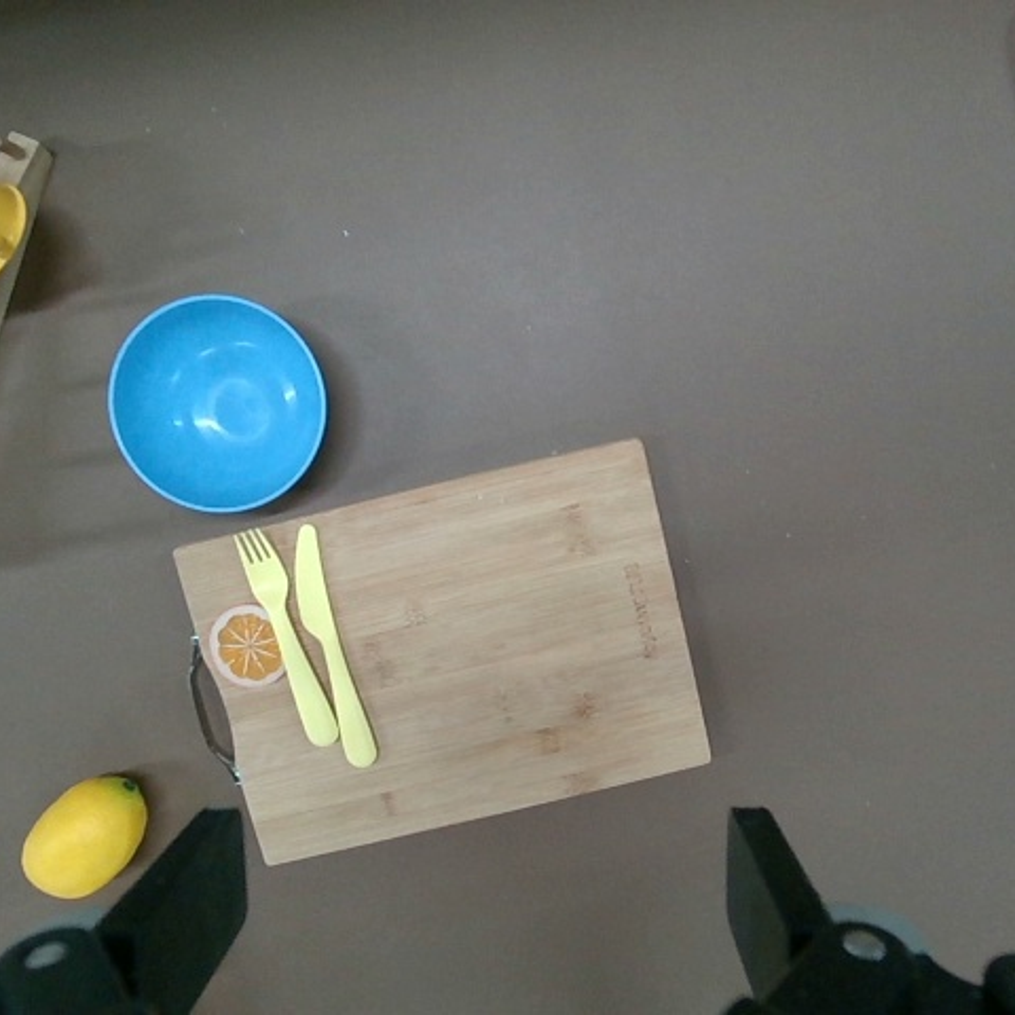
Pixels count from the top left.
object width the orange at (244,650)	4.6 centimetres.
